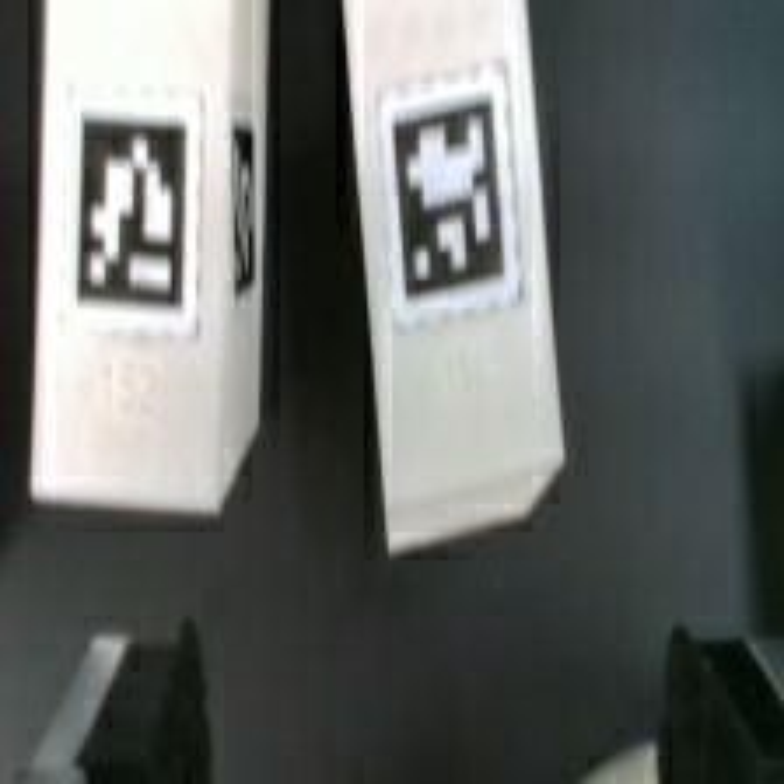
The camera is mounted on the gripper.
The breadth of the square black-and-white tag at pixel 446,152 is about 2.5 centimetres.
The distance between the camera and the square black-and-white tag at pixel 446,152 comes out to 10.8 centimetres.
